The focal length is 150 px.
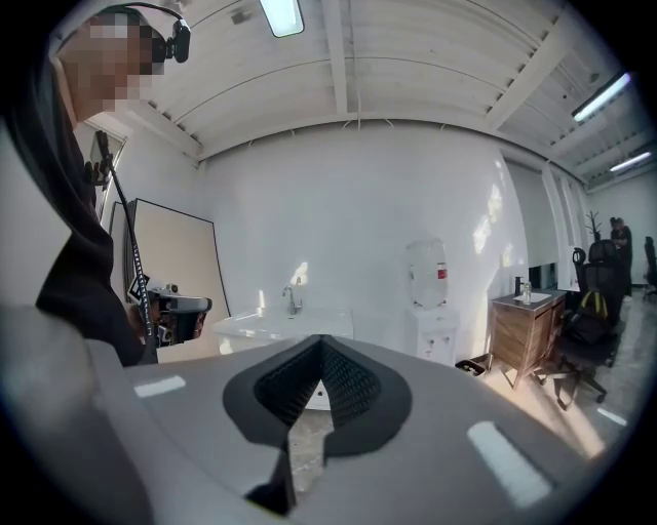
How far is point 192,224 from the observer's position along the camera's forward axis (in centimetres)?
129.5

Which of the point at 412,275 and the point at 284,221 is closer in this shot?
the point at 412,275

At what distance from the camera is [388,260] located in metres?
1.313

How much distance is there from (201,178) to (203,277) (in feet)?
4.536

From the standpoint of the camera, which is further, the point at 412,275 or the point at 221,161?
the point at 221,161

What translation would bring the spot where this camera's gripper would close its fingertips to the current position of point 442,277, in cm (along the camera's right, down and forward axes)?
(76.5, 6.8, 75.1)

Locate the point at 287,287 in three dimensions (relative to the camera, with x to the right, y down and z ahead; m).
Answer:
(-0.340, 0.264, 1.371)

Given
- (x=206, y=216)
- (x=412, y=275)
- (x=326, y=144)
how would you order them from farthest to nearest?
(x=206, y=216), (x=326, y=144), (x=412, y=275)

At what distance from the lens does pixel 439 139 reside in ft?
4.176

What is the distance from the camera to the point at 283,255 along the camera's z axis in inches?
57.27

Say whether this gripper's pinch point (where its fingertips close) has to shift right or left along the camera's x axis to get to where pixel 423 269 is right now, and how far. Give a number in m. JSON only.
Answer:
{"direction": "right", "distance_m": 0.650}

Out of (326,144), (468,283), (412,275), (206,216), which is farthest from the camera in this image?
(206,216)

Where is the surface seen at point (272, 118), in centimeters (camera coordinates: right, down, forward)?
(-60.3, -160.6, 136.0)

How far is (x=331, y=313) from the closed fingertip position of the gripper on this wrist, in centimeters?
131.6

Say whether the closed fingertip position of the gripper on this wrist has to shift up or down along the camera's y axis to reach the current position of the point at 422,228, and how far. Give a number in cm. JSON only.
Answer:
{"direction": "up", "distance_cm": 33.4}

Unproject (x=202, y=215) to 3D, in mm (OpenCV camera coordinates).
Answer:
(-1562, -546, 1638)

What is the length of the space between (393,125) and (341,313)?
210.1cm

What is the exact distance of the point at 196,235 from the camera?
4.357 feet

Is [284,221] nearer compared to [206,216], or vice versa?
[284,221]

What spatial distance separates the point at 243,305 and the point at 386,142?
230.9 centimetres

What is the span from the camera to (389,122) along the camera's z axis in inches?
52.37

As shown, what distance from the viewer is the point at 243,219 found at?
1539 mm

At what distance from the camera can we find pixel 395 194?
132.7cm

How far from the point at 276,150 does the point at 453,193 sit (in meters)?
1.967

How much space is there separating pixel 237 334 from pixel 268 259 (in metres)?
0.752

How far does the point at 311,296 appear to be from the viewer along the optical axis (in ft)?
4.591

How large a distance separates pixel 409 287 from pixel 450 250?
545mm
